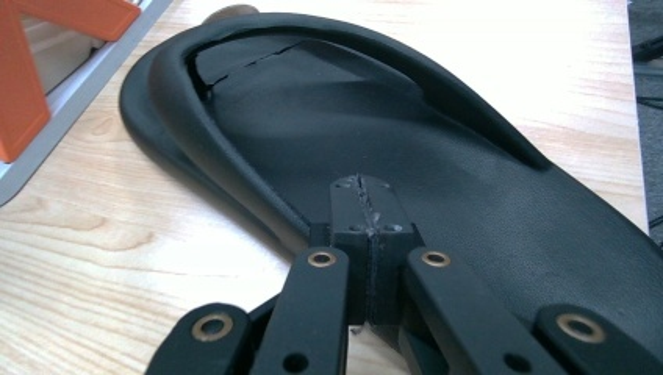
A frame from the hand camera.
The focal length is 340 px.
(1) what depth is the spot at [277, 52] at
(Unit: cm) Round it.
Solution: 21 centimeters
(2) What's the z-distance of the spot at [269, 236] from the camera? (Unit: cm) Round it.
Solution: 16 centimeters
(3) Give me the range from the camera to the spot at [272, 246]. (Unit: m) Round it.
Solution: 0.16 meters
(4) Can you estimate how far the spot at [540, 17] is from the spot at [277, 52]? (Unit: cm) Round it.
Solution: 16 centimeters
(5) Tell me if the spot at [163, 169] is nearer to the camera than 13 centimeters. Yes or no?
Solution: no
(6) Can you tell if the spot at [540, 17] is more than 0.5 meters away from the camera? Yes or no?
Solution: no
